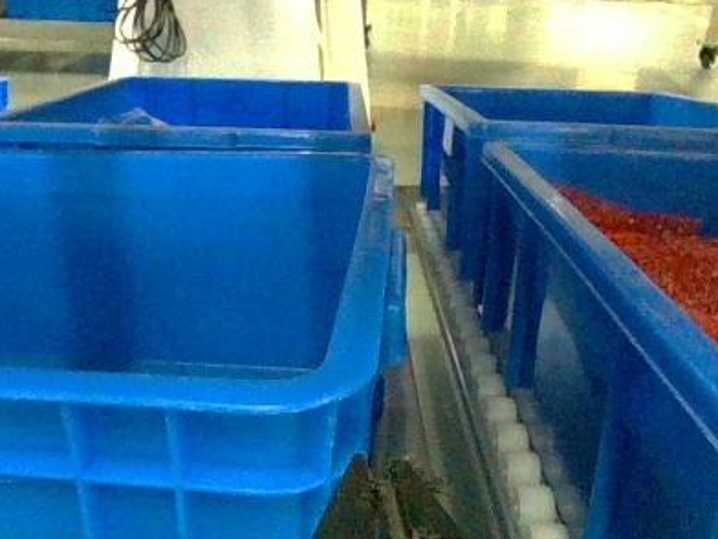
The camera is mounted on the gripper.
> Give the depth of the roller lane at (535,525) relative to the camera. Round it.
Approximately 16 inches
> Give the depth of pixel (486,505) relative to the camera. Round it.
Approximately 19 inches
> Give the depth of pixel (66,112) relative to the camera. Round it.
Approximately 31 inches
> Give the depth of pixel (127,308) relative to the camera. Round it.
Approximately 21 inches
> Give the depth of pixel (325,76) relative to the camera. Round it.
Approximately 55 inches
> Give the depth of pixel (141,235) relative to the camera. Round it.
Approximately 20 inches
